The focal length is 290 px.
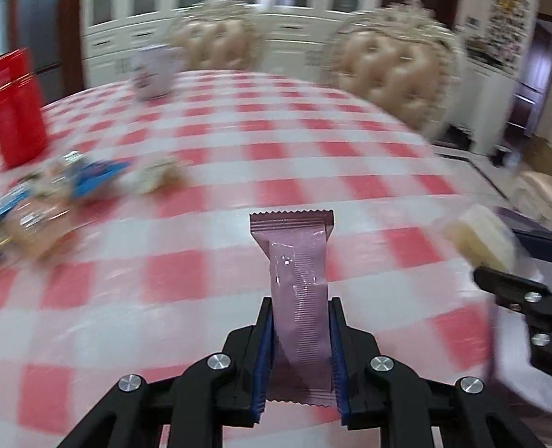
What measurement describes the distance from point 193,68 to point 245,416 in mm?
1464

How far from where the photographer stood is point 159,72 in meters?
0.621

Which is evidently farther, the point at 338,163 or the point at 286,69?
the point at 286,69

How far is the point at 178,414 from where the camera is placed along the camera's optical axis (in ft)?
0.181

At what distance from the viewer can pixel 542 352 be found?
0.079m

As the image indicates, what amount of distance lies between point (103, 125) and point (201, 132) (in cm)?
26.2

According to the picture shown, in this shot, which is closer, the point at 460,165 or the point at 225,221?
the point at 225,221

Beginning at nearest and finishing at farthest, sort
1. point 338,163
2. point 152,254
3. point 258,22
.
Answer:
1. point 152,254
2. point 338,163
3. point 258,22

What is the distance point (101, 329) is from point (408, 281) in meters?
0.264

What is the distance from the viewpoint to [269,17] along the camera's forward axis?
1.786 m

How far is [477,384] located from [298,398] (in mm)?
67

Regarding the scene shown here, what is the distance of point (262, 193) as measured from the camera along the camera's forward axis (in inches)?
13.27

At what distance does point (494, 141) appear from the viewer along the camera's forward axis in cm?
243.2

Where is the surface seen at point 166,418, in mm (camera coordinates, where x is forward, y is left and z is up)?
(64, 32, -53)

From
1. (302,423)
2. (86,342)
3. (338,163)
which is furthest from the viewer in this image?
(338,163)

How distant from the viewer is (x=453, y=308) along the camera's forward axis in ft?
0.700

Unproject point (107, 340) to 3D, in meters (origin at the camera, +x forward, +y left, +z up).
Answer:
(0.184, 0.131, -0.086)

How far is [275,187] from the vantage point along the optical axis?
1.136 ft

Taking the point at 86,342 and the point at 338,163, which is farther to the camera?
the point at 338,163

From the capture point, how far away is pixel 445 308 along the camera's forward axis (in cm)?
21.4

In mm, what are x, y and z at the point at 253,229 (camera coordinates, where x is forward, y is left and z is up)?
(134, 10, -3)

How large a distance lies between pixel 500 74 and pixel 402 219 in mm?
3028

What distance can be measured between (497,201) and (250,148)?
7.356 feet
